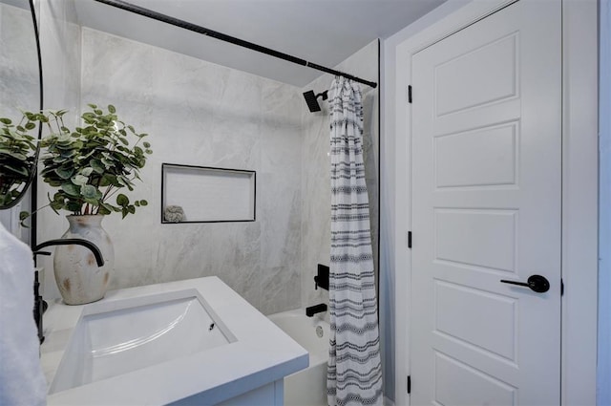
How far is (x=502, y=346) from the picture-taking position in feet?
3.93

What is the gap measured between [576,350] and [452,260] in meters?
0.52

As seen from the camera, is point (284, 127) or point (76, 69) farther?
point (284, 127)

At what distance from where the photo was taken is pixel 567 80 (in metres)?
1.02

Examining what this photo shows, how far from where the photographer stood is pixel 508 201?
1180 millimetres

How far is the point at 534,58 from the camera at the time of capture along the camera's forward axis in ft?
3.64

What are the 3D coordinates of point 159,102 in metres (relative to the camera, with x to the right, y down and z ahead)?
(-1.02, -0.70, 1.88)

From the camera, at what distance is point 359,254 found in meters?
1.58

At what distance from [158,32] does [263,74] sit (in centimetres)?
80

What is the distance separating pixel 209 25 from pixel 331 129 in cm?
99

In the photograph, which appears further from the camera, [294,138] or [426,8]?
[294,138]

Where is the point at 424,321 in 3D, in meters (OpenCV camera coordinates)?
(0.67, 0.67, 1.51)

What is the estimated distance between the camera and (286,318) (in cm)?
235

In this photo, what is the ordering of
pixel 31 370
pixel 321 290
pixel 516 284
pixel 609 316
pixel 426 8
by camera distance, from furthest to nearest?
pixel 321 290, pixel 426 8, pixel 516 284, pixel 609 316, pixel 31 370

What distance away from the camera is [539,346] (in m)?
1.09

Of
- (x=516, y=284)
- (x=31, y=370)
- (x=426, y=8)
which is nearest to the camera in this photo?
(x=31, y=370)

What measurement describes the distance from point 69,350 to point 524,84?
1.89 meters

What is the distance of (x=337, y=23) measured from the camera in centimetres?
164

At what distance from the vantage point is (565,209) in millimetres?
1022

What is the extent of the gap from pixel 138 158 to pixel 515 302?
169 cm

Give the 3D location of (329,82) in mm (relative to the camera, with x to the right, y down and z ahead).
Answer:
(204, -1007, 2248)

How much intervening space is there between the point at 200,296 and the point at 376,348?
105cm

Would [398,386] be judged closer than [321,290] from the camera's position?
Yes
